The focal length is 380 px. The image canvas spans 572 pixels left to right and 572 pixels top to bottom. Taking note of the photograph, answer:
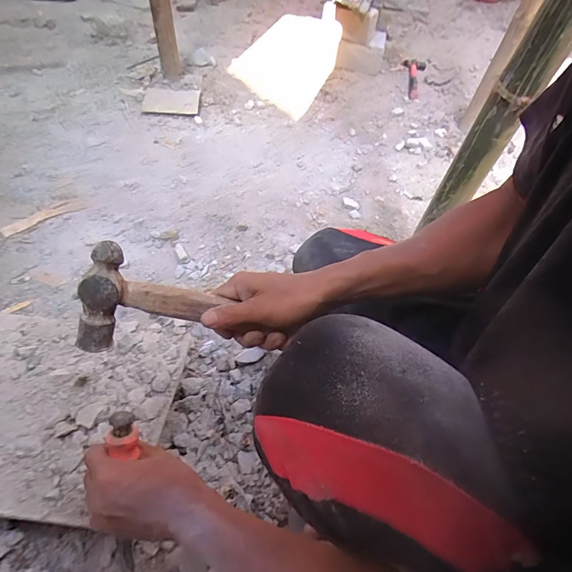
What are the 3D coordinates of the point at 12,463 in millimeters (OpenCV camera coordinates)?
(-344, 223, 475)

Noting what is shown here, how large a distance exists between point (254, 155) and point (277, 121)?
19.8 centimetres

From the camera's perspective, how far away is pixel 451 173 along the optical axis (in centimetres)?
68.8

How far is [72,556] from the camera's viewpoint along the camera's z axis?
0.46 meters

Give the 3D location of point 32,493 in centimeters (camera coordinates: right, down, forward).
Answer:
(-30.5, 25.0, 45.5)

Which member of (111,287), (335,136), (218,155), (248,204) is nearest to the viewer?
(111,287)

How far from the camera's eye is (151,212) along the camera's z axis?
93.0 centimetres

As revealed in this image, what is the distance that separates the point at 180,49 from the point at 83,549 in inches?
54.16

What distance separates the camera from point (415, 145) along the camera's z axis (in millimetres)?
1212

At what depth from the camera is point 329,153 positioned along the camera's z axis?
1.13 meters

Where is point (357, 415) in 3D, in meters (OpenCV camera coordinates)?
(0.038, 0.069, 0.201)

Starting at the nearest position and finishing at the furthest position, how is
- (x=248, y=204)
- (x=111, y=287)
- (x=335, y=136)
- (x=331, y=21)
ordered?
(x=111, y=287) → (x=248, y=204) → (x=335, y=136) → (x=331, y=21)

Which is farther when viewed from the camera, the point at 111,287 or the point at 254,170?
the point at 254,170

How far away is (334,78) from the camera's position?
1.35 meters

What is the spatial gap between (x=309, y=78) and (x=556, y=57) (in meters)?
0.94

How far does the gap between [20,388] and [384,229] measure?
82.7cm

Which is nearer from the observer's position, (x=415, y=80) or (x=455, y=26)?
(x=415, y=80)

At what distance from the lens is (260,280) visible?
1.253 ft

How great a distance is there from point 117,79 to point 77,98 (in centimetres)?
15.5

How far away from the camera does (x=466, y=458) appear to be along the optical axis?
21.4 cm

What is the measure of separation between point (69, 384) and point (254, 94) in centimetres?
106.3

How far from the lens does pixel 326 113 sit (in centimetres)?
125.6

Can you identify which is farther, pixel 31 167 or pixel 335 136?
pixel 335 136
